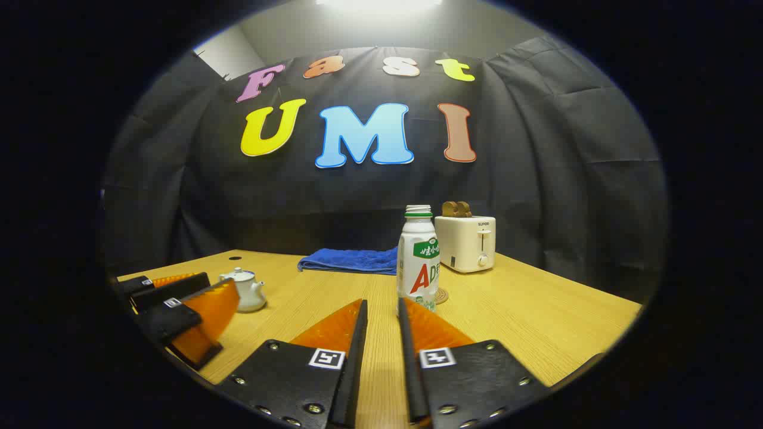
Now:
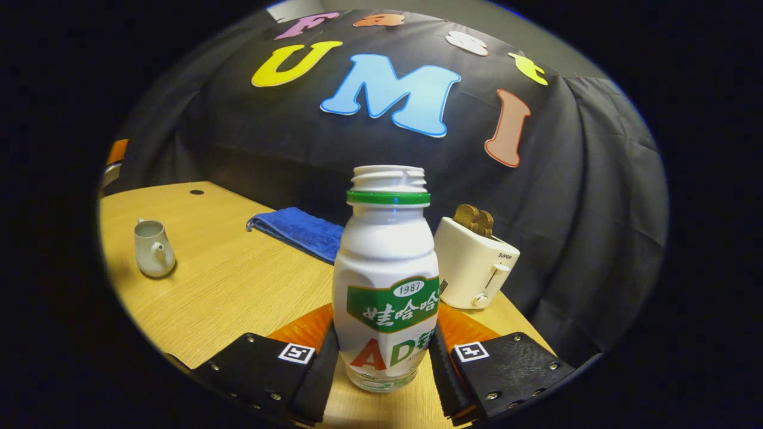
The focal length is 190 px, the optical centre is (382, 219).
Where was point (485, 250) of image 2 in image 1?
[467, 225]
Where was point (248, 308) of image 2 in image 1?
[336, 307]
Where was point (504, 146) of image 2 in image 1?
[459, 149]
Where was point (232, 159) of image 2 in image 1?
[255, 222]
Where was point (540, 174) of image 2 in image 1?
[496, 158]
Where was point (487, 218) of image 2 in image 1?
[463, 205]
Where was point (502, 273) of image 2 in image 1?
[488, 235]
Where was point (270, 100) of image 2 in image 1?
[269, 166]
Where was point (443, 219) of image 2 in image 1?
[436, 218]
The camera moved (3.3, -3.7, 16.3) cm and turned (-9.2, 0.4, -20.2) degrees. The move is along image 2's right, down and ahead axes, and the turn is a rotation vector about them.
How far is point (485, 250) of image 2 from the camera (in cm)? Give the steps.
In image 1: (467, 225)
Lens distortion: too large to triangulate
Depth by eye ≈ 27.6 cm
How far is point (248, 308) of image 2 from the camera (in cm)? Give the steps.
In image 1: (336, 307)
Lens distortion: too large to triangulate
Depth by eye ≈ 17.3 cm
